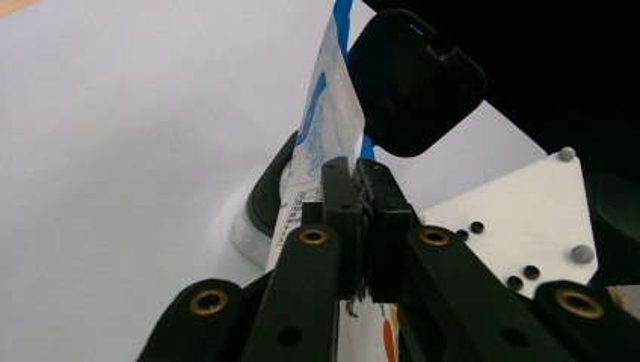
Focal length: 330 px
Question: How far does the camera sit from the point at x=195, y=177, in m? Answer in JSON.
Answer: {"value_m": 0.25}

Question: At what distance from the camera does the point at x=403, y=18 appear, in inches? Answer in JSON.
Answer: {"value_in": 6}

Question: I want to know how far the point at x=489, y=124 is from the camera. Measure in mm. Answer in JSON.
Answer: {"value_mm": 424}

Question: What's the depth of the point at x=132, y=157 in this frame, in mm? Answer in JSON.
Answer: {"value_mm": 238}

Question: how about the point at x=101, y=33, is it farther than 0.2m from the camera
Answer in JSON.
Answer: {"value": true}

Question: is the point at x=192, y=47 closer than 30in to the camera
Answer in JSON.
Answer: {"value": true}

